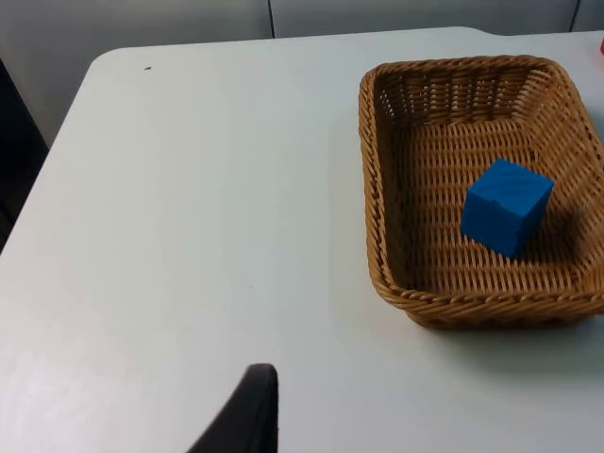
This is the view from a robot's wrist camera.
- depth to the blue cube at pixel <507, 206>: 45.9 centimetres
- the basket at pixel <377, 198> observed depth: 47.5 centimetres
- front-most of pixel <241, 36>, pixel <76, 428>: Pixel <76, 428>
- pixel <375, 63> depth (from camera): 73.0 centimetres
